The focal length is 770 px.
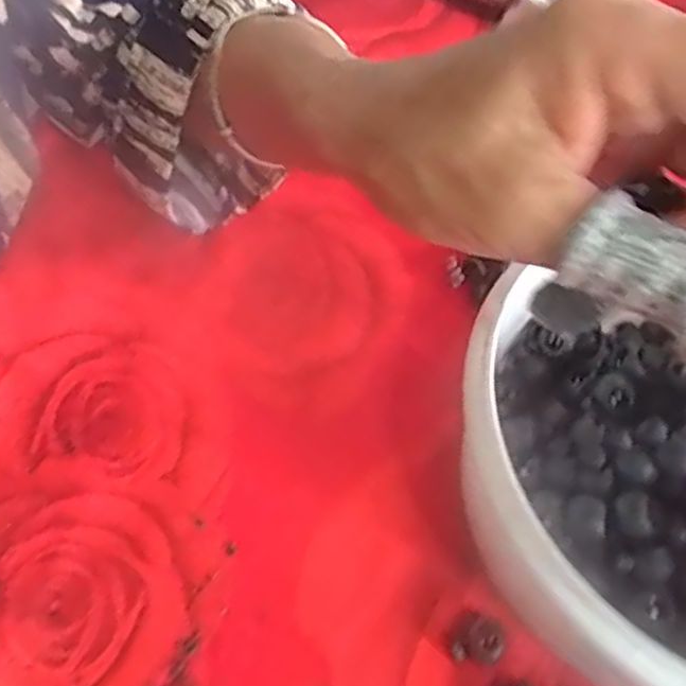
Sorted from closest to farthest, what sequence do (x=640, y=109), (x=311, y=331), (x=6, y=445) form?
1. (x=640, y=109)
2. (x=6, y=445)
3. (x=311, y=331)

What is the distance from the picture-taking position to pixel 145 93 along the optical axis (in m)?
0.290

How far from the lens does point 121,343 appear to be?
0.308 meters

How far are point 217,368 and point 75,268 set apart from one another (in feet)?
0.249

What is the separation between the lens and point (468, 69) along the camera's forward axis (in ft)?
0.563

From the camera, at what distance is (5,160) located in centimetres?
29.0

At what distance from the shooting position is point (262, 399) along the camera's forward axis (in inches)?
12.08

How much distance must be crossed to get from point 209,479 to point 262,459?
2.1 centimetres

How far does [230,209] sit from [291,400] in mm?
94

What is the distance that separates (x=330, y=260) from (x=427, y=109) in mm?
165

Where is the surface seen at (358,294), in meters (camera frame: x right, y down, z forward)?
(0.007, -0.022, 0.335)

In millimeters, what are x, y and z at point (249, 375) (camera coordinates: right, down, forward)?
(-38, 12, 311)

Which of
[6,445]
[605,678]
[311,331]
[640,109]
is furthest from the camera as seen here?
[311,331]

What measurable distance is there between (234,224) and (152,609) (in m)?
0.163

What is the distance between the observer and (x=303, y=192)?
35.2 cm

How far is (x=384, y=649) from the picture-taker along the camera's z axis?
0.266 m

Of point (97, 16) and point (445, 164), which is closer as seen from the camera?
point (445, 164)

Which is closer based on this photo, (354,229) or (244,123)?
(244,123)

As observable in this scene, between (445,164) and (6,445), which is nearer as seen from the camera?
(445,164)

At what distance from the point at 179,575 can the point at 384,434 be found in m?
0.089

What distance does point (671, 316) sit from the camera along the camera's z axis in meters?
0.166

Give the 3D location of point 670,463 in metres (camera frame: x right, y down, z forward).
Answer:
(0.106, 0.038, 0.252)

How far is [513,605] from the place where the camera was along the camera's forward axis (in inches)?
10.51
